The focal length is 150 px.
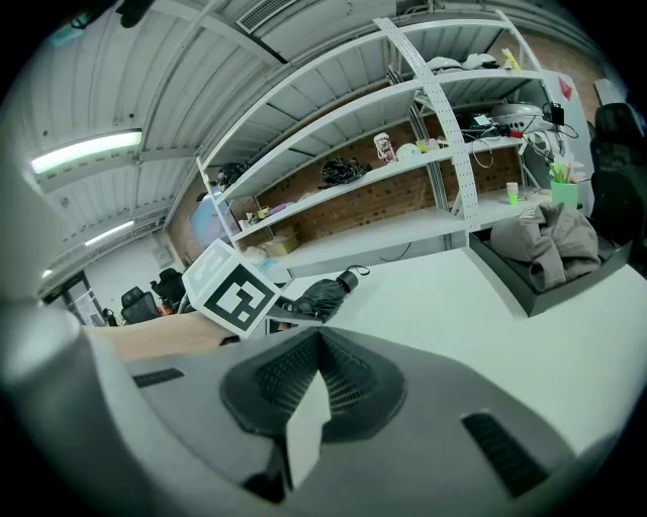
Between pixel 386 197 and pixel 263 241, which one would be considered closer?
pixel 386 197

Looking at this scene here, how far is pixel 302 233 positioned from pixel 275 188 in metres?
0.662

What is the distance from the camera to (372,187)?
1362mm

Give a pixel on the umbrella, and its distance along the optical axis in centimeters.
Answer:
[326, 295], 27.6 centimeters

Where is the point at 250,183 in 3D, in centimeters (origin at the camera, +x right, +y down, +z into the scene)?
(-66.4, -66.7, 127.1)

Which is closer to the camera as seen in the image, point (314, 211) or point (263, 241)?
point (314, 211)

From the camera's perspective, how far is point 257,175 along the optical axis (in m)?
1.166

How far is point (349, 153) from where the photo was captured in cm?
129.9

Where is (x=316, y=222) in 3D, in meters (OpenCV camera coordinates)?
(-0.055, -0.376, 1.751)

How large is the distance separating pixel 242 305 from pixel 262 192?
6.408 ft

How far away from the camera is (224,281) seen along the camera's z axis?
0.402ft

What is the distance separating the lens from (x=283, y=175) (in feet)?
5.098

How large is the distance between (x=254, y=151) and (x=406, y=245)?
1974 mm

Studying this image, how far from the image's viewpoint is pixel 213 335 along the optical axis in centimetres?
13.7

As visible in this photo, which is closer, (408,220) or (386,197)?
(408,220)

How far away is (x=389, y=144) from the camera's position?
72.2cm

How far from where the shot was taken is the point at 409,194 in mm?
1255

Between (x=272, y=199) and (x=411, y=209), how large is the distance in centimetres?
160.4
